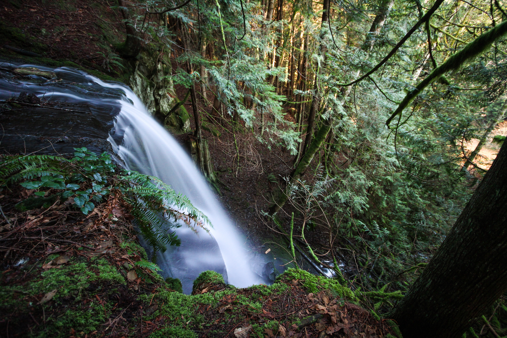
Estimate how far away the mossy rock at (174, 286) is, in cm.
247.5
